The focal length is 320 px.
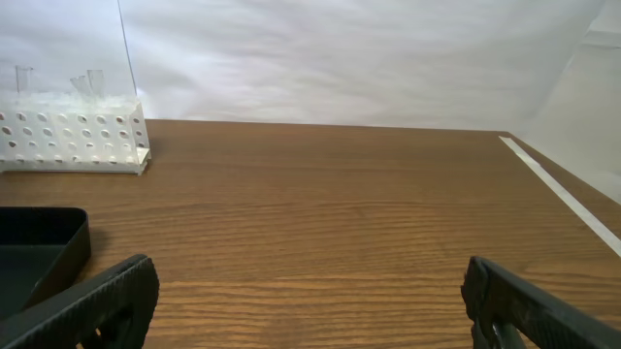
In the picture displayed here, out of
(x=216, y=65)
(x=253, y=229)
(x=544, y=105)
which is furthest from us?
(x=544, y=105)

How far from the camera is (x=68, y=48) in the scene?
513mm

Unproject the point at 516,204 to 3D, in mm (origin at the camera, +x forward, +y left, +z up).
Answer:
(462, -304, -39)

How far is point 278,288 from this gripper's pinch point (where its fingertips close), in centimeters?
21.4

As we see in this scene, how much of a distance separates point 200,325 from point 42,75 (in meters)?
0.534

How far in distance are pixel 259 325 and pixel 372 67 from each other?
489 millimetres

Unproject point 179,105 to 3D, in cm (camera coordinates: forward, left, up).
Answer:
(58.7, 23.9, 13.4)

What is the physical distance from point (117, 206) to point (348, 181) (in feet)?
0.994

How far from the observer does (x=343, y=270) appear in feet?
1.062

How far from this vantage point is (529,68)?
0.626m

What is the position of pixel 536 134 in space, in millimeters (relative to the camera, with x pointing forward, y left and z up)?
(690, -497, 95)

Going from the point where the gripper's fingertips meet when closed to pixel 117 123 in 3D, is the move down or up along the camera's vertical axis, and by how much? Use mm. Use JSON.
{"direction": "up", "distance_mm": 99}

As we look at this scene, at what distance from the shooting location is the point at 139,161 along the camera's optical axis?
0.432 meters

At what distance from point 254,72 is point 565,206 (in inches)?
21.32

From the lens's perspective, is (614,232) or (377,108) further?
(377,108)

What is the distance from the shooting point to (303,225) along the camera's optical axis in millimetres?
378

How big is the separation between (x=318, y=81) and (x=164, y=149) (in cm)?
29.7

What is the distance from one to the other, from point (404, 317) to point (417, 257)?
0.083 meters

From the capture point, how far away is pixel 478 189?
0.486 m

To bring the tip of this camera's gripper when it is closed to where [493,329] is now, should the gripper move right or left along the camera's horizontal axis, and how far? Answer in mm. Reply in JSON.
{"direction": "right", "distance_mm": 49}

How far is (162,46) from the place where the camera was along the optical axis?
531 mm

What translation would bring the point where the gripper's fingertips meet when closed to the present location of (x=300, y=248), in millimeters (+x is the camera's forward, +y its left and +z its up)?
(245, 10, -47)

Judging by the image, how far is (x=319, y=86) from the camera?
600 mm

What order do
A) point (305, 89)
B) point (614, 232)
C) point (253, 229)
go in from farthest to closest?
1. point (305, 89)
2. point (614, 232)
3. point (253, 229)

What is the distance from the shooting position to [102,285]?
0.078 m

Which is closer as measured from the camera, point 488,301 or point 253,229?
point 488,301

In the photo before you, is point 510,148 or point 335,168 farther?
point 510,148
